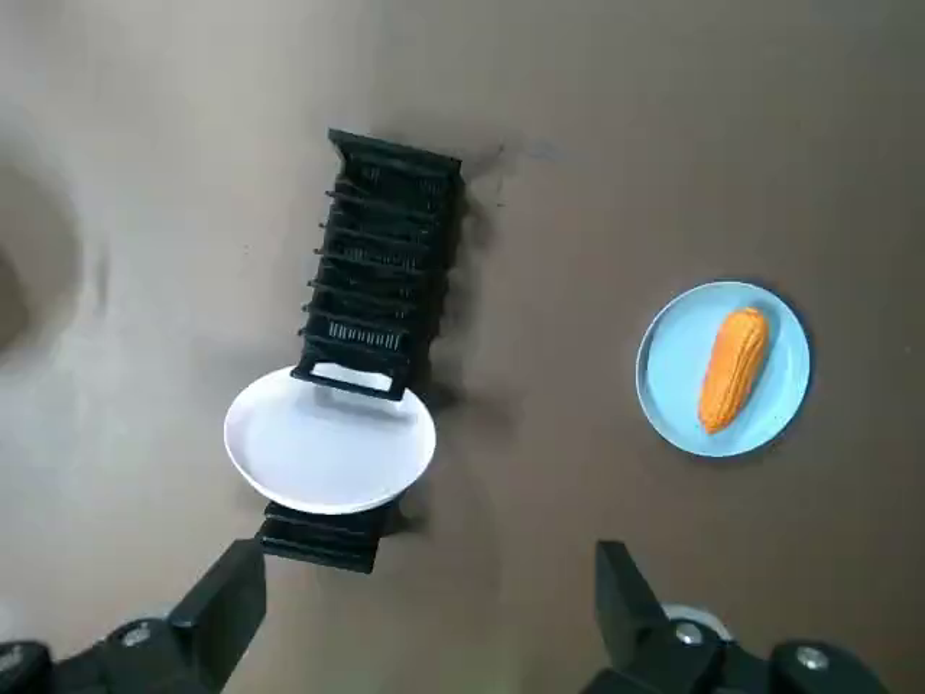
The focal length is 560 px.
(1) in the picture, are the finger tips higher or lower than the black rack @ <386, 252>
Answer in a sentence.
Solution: In the picture, the finger tips appear lower than the black rack @ <386, 252>.
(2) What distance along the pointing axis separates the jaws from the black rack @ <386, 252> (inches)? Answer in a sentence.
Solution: The forward offset of the black rack @ <386, 252> from the gripper's fingertips along the approach axis is 15.7 in.
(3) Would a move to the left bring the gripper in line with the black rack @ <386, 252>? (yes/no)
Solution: yes
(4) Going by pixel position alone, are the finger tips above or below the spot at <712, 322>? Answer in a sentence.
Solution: In the image, the finger tips are below the spot at <712, 322>.
